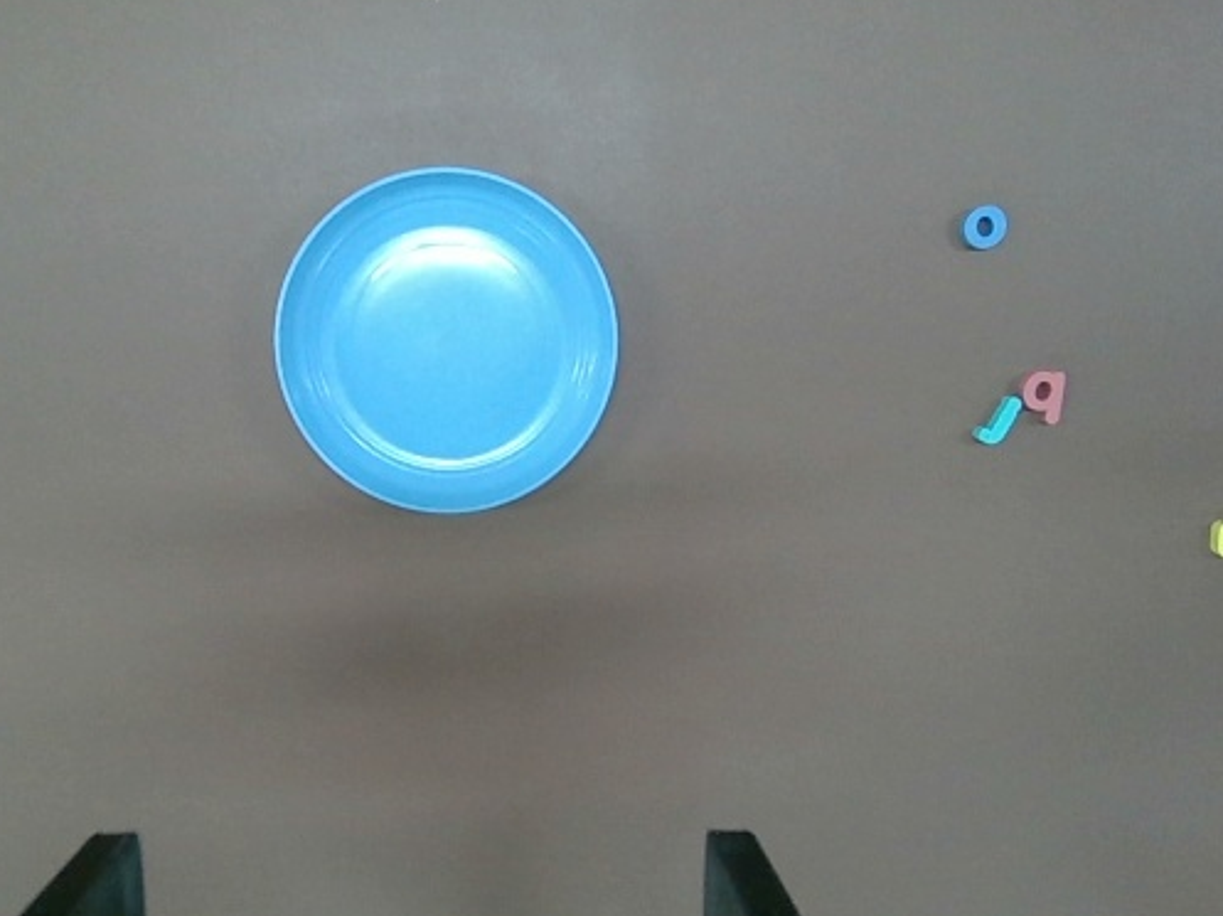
(1) In the real world, how wide is the blue plate at (444,306)? Roughly is fine.
Solution: 20 centimeters
(2) What depth does the camera see the blue plate at (444,306) at? Roughly is fine.
Solution: 56 centimeters
